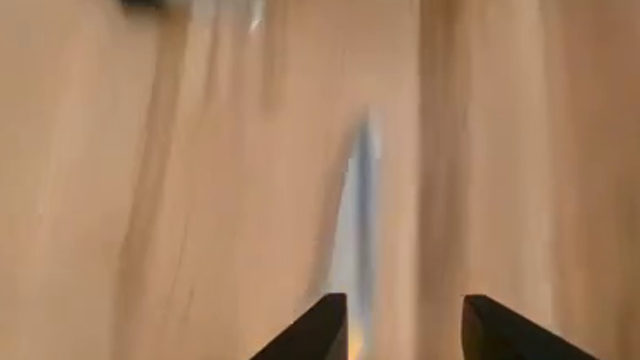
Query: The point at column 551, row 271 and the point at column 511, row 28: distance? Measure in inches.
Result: 3.6 inches
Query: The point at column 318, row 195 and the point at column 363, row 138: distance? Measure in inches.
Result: 1.0 inches
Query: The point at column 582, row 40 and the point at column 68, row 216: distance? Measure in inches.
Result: 7.6 inches
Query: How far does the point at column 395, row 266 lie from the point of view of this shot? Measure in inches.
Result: 7.0 inches
